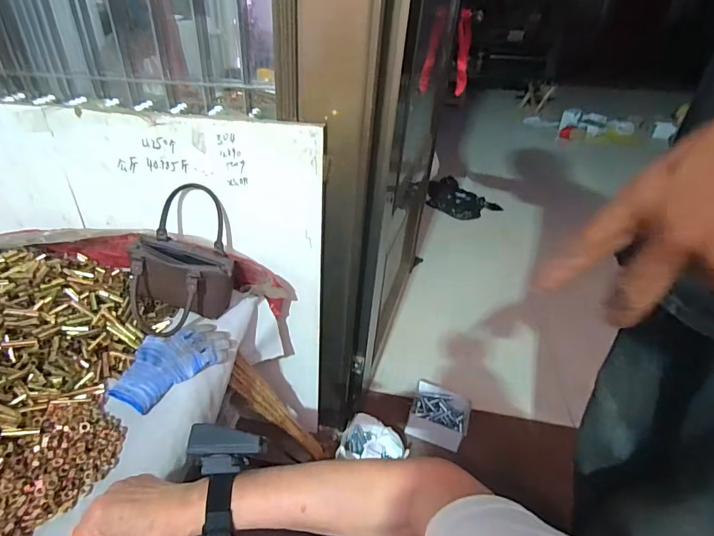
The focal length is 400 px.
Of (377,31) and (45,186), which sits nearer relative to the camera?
(377,31)

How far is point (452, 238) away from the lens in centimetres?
195.8

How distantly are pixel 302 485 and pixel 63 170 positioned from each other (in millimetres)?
748

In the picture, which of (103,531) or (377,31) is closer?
(103,531)

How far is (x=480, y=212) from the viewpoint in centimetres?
219.4

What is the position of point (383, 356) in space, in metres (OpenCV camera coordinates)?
(0.078, 0.285, 1.317)

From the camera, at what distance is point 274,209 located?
2.323ft

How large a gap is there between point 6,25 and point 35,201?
32.3 centimetres

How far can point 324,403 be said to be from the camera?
1032mm

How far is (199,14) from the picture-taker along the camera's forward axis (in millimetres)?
597

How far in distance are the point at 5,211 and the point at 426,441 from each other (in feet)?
3.760

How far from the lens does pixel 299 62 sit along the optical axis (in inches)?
23.26

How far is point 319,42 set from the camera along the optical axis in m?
0.573

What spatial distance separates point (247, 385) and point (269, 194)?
37.0 centimetres

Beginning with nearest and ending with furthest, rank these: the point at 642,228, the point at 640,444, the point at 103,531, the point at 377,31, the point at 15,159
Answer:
the point at 642,228 < the point at 103,531 < the point at 377,31 < the point at 640,444 < the point at 15,159

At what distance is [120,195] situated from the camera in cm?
74.1

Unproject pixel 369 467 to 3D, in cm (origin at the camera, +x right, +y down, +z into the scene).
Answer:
(0.9, 17.0, 34.8)

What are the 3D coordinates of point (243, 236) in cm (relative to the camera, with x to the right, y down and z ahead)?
(-21.9, -5.9, 75.1)

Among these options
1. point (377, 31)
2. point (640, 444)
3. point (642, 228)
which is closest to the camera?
point (642, 228)

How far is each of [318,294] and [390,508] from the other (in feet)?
1.660

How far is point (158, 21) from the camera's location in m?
0.604

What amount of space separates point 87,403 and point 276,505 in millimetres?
393

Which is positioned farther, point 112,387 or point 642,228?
point 112,387
